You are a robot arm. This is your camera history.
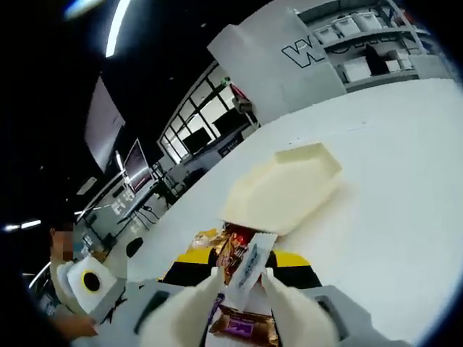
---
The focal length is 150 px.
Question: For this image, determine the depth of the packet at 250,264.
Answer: 5.4 inches

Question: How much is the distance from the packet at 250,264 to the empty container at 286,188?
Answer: 6.1 inches

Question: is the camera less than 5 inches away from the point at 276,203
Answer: no

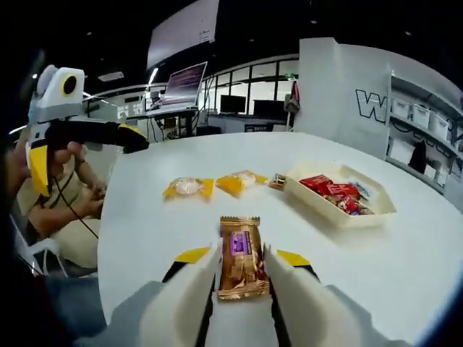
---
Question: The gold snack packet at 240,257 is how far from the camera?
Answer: 4.6 inches

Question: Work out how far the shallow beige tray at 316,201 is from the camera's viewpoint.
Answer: 7.0 inches

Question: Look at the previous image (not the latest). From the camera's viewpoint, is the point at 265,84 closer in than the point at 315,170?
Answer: no

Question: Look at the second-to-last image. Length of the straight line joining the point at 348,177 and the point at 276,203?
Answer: 4.8 inches

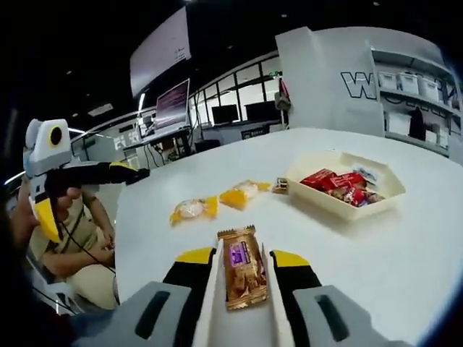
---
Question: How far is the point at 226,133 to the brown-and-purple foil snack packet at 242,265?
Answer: 98.1 inches

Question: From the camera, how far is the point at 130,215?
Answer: 9.4 inches

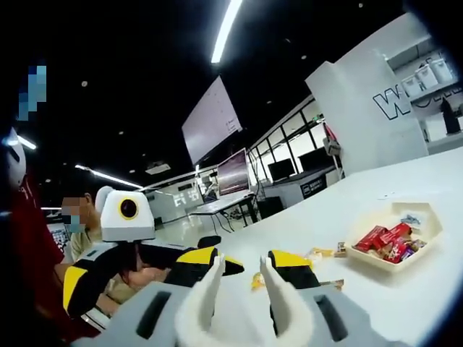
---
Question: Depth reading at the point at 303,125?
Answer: 144.1 inches

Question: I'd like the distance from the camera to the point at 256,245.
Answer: 17.1 inches

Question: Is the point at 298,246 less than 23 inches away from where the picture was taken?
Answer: yes

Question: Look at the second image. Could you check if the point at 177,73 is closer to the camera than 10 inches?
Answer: no

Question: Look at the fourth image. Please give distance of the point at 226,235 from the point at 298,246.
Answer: 14.7 inches

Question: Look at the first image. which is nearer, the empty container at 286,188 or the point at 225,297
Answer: the point at 225,297

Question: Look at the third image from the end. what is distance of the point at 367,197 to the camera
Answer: 8.1 inches

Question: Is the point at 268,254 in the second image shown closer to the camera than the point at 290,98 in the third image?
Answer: yes

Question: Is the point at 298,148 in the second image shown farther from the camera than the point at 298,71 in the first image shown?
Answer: no

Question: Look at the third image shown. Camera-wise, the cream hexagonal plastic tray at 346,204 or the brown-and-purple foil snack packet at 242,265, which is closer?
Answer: the brown-and-purple foil snack packet

